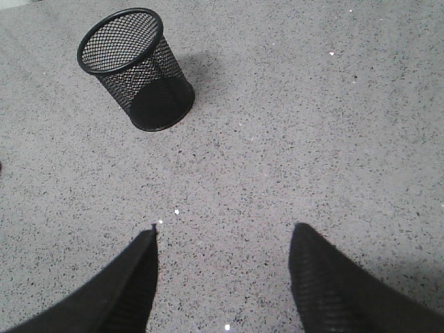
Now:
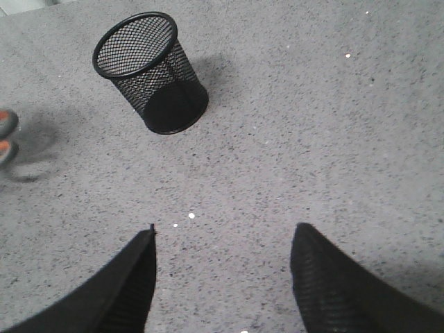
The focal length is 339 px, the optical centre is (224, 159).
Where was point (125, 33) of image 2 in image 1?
[110, 29]
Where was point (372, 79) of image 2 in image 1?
[355, 76]
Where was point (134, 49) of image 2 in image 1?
[119, 45]
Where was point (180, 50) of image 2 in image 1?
[166, 46]
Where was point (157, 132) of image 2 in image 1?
[143, 129]
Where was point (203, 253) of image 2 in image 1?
[188, 249]
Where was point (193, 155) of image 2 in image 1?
[179, 152]
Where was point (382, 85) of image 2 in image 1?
[365, 82]
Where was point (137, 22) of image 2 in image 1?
[122, 18]
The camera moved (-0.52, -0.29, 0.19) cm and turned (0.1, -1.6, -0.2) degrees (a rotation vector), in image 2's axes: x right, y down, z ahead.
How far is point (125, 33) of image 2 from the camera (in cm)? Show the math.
Match in image 1: (110, 29)
Lens distortion: small
With the camera's turn undone = (110, 29) rotated by (-0.1, 1.6, 0.2) degrees = (121, 30)
Parallax in x = 121 - 125 = -4 px, too small to triangulate
Depth by eye ≈ 35.7 cm
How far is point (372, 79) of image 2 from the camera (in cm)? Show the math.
Match in image 1: (355, 76)
Lens distortion: small
With the camera's turn undone = (355, 76) rotated by (-0.1, 1.6, 0.2) degrees = (366, 76)
Parallax in x = 366 - 372 = -6 px, too small to triangulate
Depth by eye ≈ 33.8 cm
